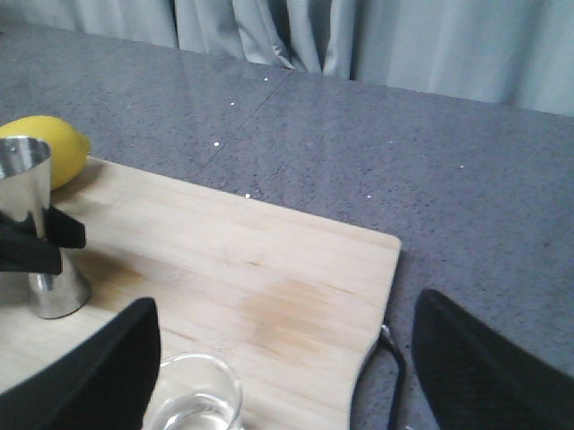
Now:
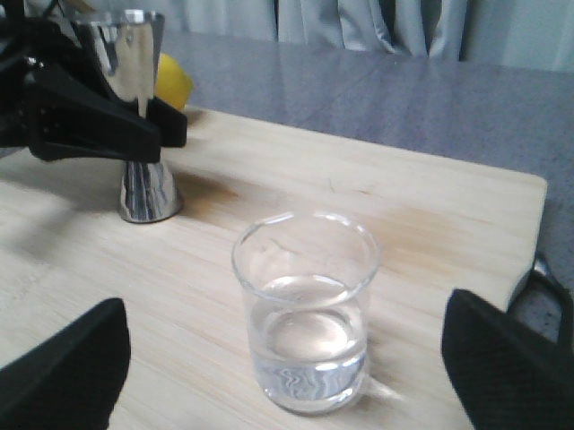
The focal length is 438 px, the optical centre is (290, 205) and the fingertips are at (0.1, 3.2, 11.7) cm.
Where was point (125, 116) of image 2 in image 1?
[23, 240]
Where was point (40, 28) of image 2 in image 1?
out of view
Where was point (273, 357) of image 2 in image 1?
out of view
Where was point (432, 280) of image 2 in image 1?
[302, 359]
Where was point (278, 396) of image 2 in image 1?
out of view
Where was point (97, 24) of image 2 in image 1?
out of view
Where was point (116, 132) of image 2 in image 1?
[17, 252]
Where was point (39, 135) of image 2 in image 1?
out of view
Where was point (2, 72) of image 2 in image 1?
out of view
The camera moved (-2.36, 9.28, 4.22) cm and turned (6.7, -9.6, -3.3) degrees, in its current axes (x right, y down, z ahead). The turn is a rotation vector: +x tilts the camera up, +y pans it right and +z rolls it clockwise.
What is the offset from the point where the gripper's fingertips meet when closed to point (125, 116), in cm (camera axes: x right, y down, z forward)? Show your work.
In image 1: (23, 240)
Lens distortion: small
With the camera's turn undone = (23, 240) rotated by (-6.7, 9.6, 3.3) degrees = (110, 275)
Disparity in y = 275 - 116 = 159 px
Pixels from centre = 275 - 205 = 70 px
Depth = (focal length * move down - pixels from centre * move ahead) / disparity = (438 * 9.28 - 70 * 4.22) / 159 = (4064.64 - 295.4) / 159 = 3769.24 / 159 = 23.7 cm
Right of the camera = (x - centre x) * depth / focal length = (125 - 290) * 23.7 / 438 = -8.9 cm
Down from the camera = (y - centre y) * depth / focal length = (116 - 205) * 23.7 / 438 = -4.8 cm
From the fingertips = (right, down, depth) - fingertips = (-8.9, -4.8, 23.7) - (0.1, 3.2, 11.7) = (-9.0, -8.0, 12.0) cm
Between the fingers? no
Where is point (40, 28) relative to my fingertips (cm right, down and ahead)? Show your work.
In image 1: out of view, so can't triangulate
Depth by eye ~ 25.6 cm
Right of the camera ~ -14.4 cm
Down from the camera ~ -10.3 cm
From the fingertips = (right, down, depth) - fingertips = (-14.4, -10.3, 25.6) - (0.1, 3.2, 11.7) = (-14.5, -13.5, 13.9) cm
Between the fingers? no
